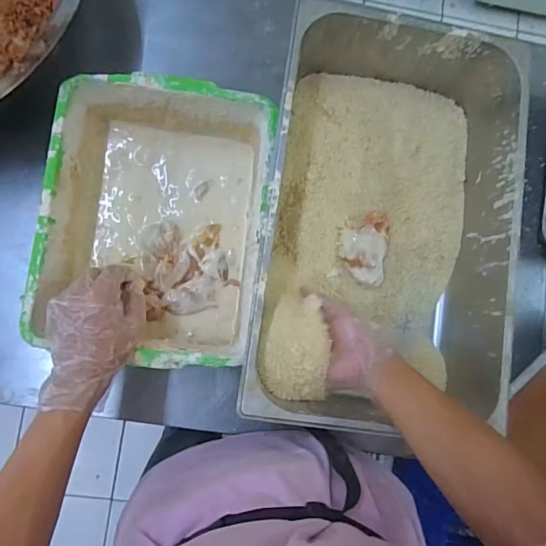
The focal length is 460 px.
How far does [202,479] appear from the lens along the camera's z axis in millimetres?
487

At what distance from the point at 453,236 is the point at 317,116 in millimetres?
274

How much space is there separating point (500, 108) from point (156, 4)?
0.55 metres

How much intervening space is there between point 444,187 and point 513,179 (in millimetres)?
113

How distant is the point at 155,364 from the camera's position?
0.54 meters

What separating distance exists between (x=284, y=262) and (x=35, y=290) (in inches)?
12.60

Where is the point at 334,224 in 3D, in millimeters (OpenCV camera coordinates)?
(90, -71, 675)

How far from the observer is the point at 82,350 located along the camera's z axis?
0.48m

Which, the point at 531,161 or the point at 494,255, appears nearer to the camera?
the point at 494,255

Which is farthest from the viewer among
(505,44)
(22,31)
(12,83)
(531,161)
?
(531,161)

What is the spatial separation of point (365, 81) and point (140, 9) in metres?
0.37

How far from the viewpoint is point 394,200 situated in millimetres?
703

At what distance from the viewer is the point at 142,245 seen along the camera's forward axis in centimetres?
63.2

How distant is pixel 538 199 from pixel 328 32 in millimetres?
424

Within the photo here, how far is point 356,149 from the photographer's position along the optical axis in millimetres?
701

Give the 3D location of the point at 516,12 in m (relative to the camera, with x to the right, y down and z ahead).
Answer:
(0.980, -1.047, 1.841)

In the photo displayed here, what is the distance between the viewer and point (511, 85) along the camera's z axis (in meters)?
0.62

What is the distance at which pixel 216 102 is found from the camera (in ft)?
1.96

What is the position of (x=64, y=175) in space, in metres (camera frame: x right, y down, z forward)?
(-0.259, -0.121, 0.568)

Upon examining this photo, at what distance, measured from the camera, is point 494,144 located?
0.64 metres

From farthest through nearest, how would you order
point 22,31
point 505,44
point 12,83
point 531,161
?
point 531,161
point 22,31
point 505,44
point 12,83

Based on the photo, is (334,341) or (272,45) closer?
(334,341)

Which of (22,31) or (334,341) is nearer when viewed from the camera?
(334,341)
